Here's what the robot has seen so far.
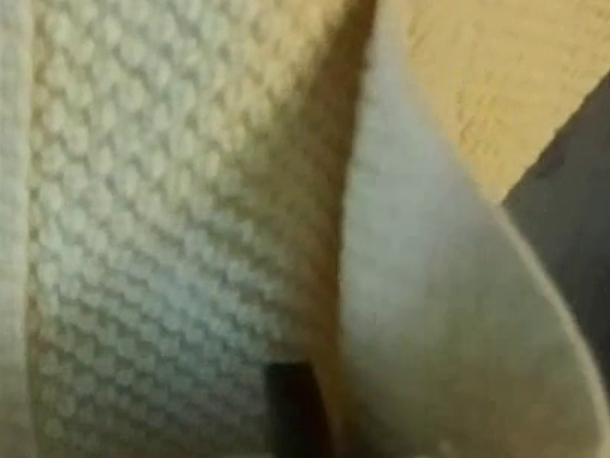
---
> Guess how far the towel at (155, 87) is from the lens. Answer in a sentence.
The camera sees the towel at (155, 87) at a depth of 13.6 cm.
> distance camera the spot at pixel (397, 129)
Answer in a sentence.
From the viewpoint of this photo, the spot at pixel (397, 129) is 14.1 cm away.
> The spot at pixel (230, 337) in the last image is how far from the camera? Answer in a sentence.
From the lens, the spot at pixel (230, 337) in the last image is about 15.6 cm away.
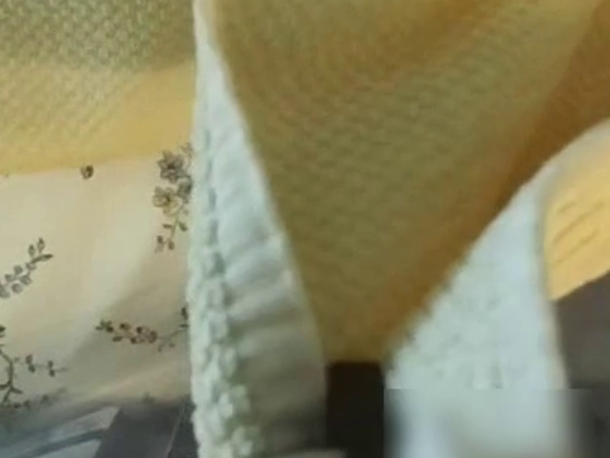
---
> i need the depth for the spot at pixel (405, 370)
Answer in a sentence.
From where the picture was taken, the spot at pixel (405, 370) is about 16.5 cm away.
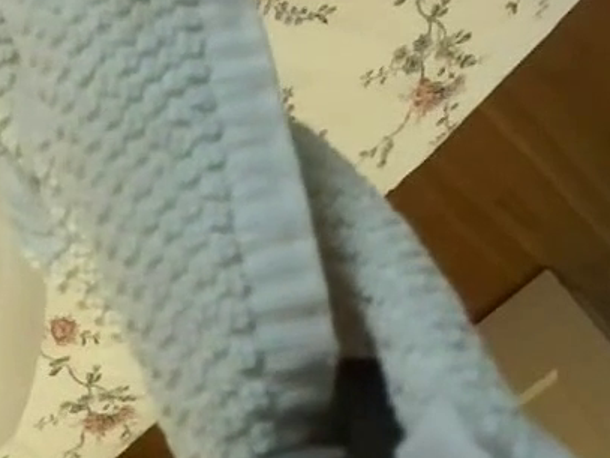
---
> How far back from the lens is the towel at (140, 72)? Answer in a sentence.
The towel at (140, 72) is at a depth of 17.1 cm.
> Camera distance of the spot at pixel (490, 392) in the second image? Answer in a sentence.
The estimated depth of the spot at pixel (490, 392) in the second image from the camera is 14.7 cm.
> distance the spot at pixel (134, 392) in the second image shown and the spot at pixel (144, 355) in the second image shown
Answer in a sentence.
The estimated distance from the spot at pixel (144, 355) in the second image shown to the spot at pixel (134, 392) in the second image shown is 2.7 cm.
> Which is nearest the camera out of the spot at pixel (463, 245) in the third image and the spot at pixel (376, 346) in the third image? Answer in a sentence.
Between the spot at pixel (463, 245) in the third image and the spot at pixel (376, 346) in the third image, the one closer to the camera is the spot at pixel (376, 346) in the third image.
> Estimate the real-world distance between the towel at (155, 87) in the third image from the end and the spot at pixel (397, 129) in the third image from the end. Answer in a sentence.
Measured point to point, the towel at (155, 87) in the third image from the end and the spot at pixel (397, 129) in the third image from the end are 3.1 cm apart.
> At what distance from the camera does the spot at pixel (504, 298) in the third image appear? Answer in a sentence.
The distance from the camera to the spot at pixel (504, 298) in the third image is 213.7 cm.
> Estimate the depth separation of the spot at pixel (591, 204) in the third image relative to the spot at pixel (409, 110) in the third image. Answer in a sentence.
Measured from the camera, the spot at pixel (591, 204) in the third image sits behind the spot at pixel (409, 110) in the third image by 129.2 cm.
